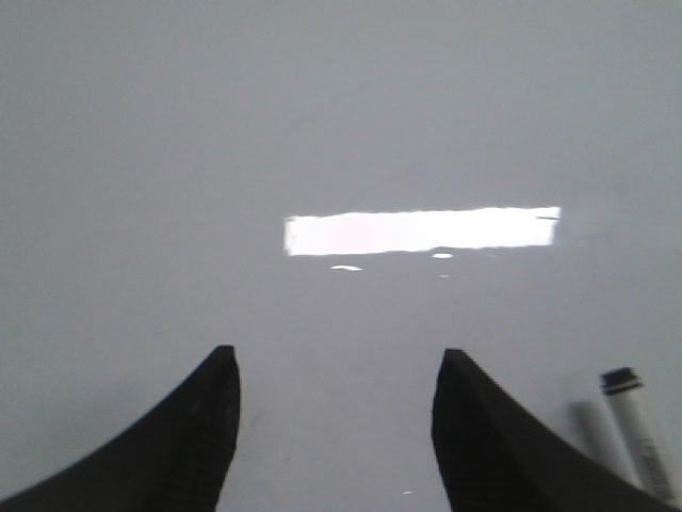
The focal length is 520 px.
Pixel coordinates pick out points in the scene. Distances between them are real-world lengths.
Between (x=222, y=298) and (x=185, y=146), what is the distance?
0.08 m

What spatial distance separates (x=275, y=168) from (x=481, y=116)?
0.408 ft

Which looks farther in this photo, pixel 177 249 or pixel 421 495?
pixel 177 249

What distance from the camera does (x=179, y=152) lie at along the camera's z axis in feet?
0.87

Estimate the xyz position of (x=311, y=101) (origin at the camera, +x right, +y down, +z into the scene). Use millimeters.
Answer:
(-16, -73, 290)

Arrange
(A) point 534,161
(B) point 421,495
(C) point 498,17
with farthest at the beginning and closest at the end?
(C) point 498,17
(A) point 534,161
(B) point 421,495

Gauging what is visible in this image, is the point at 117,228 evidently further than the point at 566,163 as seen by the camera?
No

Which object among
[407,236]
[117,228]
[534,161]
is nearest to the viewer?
[117,228]

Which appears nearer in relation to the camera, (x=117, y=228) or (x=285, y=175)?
(x=117, y=228)

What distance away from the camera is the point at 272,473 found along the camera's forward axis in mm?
215

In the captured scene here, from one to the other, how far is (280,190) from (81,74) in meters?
0.12

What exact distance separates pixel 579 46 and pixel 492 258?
0.17 meters

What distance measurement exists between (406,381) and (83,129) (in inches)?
7.78

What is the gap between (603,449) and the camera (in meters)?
0.24

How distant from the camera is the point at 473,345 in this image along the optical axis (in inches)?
9.82

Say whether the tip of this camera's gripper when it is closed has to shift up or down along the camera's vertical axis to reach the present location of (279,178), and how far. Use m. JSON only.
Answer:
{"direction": "up", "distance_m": 0.062}

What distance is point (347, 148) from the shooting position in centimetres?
28.2

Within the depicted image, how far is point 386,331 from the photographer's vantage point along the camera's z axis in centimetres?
24.6

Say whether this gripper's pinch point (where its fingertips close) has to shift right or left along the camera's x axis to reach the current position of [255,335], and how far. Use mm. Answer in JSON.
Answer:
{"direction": "left", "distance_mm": 38}

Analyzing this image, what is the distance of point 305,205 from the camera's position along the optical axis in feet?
0.87

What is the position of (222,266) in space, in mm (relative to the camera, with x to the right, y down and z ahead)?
(-56, 15, 245)

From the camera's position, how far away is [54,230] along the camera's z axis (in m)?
0.24

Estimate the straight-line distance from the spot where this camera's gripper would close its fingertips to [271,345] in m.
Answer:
0.12

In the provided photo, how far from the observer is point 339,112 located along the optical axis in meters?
0.29

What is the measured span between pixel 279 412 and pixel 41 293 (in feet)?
0.38

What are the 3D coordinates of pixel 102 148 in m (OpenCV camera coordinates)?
(-0.117, -0.042, 0.259)

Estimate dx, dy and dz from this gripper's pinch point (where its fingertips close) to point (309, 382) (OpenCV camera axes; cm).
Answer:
(-1.4, 3.2, 11.5)
